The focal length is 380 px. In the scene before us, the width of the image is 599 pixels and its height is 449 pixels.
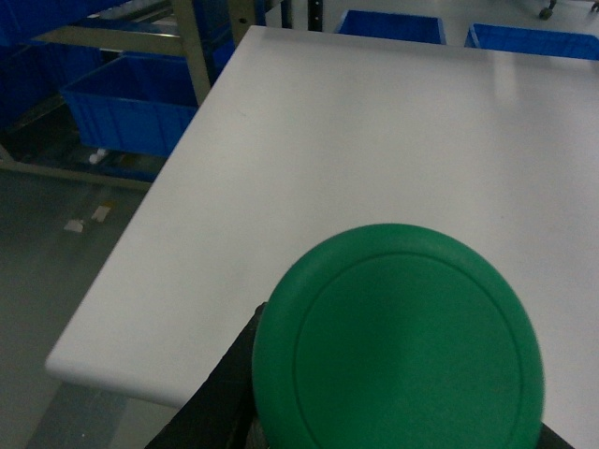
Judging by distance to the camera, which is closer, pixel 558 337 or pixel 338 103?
pixel 558 337

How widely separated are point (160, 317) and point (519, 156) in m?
0.37

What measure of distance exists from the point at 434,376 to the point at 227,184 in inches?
12.42

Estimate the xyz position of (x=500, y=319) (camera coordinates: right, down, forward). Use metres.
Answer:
(0.033, 0.015, 0.063)

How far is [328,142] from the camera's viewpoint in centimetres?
39.1

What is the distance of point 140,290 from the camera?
0.29 meters

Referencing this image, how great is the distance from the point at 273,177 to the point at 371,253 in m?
0.30

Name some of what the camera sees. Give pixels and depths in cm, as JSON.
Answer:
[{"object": "wide round green mushroom-cap button", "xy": [397, 337], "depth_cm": 6.2}]

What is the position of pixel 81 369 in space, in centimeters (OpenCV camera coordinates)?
(-15.1, 9.4, 25.3)

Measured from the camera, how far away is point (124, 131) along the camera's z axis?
42.62 inches

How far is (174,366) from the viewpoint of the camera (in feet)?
0.83

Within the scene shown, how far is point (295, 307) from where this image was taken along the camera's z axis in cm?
6.4

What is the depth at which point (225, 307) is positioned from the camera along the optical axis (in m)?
0.28

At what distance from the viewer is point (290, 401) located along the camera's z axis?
6.1cm

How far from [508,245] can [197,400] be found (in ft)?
1.03

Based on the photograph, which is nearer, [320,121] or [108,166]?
[320,121]

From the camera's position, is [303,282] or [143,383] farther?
[143,383]

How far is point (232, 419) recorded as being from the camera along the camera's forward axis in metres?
0.06
